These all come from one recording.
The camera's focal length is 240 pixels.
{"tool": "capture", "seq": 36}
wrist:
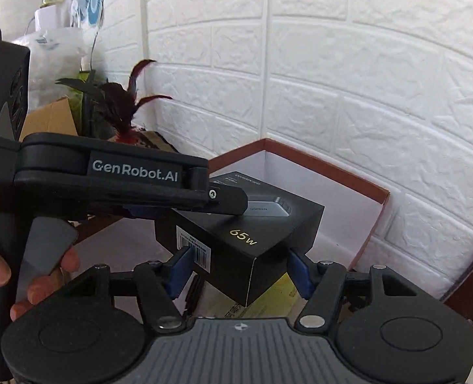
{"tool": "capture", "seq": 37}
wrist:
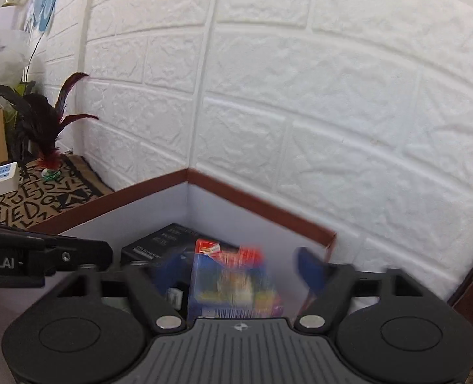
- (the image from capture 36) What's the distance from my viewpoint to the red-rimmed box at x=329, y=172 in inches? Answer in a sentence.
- It's 10.9 inches away.
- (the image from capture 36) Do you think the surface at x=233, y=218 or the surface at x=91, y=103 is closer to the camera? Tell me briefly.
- Closer: the surface at x=233, y=218
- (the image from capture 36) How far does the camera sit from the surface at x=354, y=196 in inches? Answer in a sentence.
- The camera is 10.3 inches from the surface at x=354, y=196.
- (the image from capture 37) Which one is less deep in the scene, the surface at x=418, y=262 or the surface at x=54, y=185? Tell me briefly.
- The surface at x=418, y=262, by the look of it.
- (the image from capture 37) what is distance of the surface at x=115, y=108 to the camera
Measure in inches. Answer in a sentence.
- It's 13.3 inches away.
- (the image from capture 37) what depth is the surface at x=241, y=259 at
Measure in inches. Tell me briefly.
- About 5.0 inches from the camera.
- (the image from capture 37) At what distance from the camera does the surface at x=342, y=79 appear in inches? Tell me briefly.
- Approximately 6.5 inches.
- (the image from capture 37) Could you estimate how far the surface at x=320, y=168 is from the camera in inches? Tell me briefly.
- 7.9 inches.
